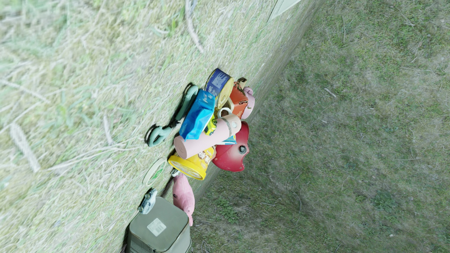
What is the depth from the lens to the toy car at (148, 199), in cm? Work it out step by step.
Opposite edges: (155, 189), (142, 213)
True span across the view ≈ 8.5 cm
Span in the image = √((155 - 142)² + (213 - 189)²) = 27 px
Focal length ≈ 320 px
Distance = focal length · true span / span in the image = 320 · 8.5 / 27 = 100.7 cm
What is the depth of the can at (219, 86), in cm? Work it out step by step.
Opposite edges: (233, 78), (215, 106)
True span across the view ≈ 8.8 cm
Span in the image = √((233 - 215)² + (106 - 78)²) = 33 px
Distance = focal length · true span / span in the image = 320 · 8.8 / 33 = 85.3 cm
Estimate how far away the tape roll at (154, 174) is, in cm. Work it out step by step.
Opposite edges: (164, 158), (144, 185)
True span across the view ≈ 9.1 cm
Span in the image = √((164 - 144)² + (185 - 158)²) = 34 px
Distance = focal length · true span / span in the image = 320 · 9.1 / 34 = 85.6 cm
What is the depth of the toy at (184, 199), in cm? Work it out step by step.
Opposite edges: (185, 176), (189, 224)
True span across the view ≈ 17.4 cm
Span in the image = √((189 - 185)² + (224 - 176)²) = 48 px
Distance = focal length · true span / span in the image = 320 · 17.4 / 48 = 116.0 cm
